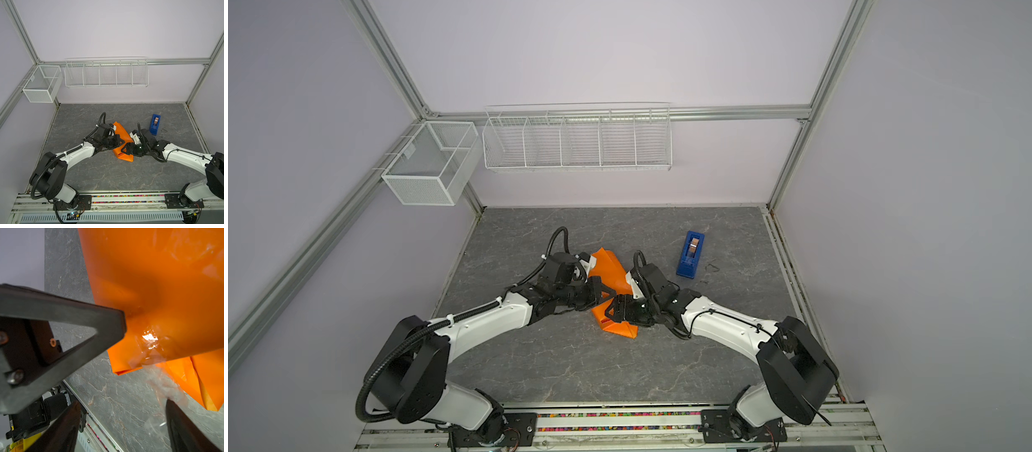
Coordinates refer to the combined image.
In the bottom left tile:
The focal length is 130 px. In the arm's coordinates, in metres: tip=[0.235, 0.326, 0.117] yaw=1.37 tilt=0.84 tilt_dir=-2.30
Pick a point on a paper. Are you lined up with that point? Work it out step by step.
Paper: at (183, 295)
Where the gripper would land if lowered vertically: (172, 372)
Gap right in the image: about 0.033 m
Gap up in the image: about 0.076 m
Image right, in the arm's axes = (cos(yaw), sin(yaw)) = (cos(1.37), sin(1.37)) = (0.199, 0.980)
Image up, in the arm's axes = (-sin(yaw), cos(yaw)) = (-0.980, 0.199)
Move = gap right * image right + gap up * image up = 0.033 * (0.199, 0.980) + 0.076 * (-0.980, 0.199) = (-0.068, 0.047) m
Target = tip + move = (0.235, 0.326) + (-0.068, 0.047) = (0.167, 0.373) m
Length of the move = sqrt((-0.068)^2 + 0.047^2) = 0.083 m
Lined up (within 0.02 m)? 0.083 >= 0.02, so no
